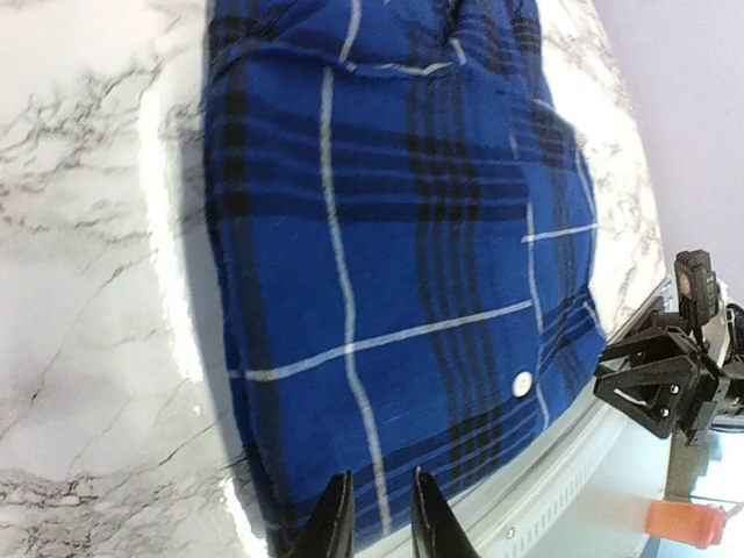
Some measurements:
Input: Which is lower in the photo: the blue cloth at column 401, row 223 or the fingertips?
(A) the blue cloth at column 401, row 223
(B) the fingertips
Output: B
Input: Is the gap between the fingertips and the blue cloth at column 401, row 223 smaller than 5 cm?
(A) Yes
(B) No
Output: B
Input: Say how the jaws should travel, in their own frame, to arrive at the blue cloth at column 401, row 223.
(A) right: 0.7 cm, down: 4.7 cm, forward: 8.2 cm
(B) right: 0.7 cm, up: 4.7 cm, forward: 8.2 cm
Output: B
